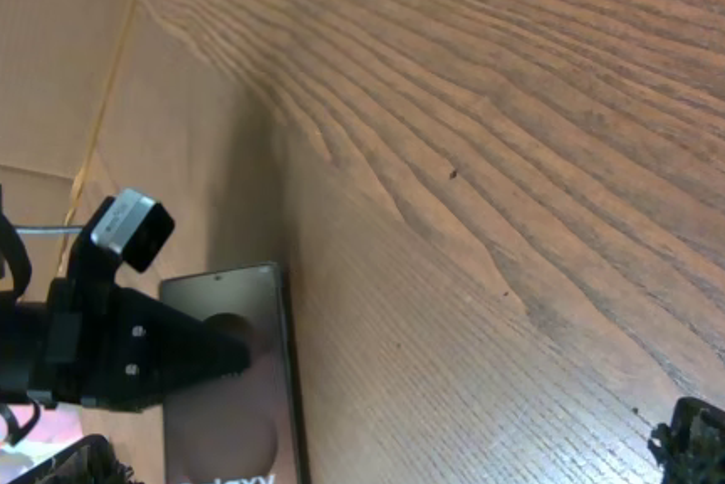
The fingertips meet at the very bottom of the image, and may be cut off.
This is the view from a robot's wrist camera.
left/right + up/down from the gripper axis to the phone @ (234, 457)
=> 7.9 cm left, 15.6 cm down
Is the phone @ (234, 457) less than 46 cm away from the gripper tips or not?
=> yes
